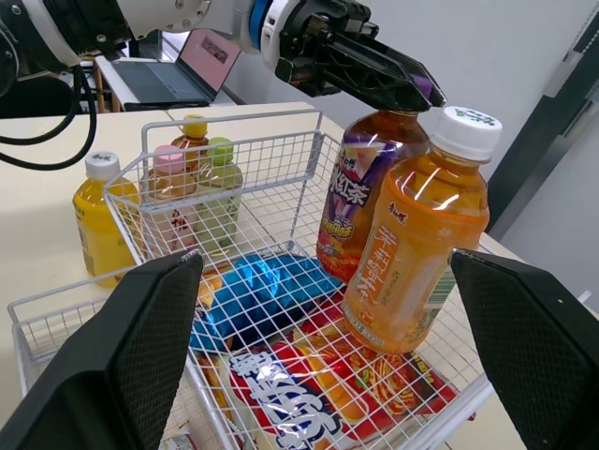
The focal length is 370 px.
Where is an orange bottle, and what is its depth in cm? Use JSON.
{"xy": [431, 211], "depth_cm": 18.5}
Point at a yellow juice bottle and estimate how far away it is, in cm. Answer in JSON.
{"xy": [94, 224], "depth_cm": 37.2}
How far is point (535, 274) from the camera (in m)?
0.075
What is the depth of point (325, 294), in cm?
39.7
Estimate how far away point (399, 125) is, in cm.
24.0
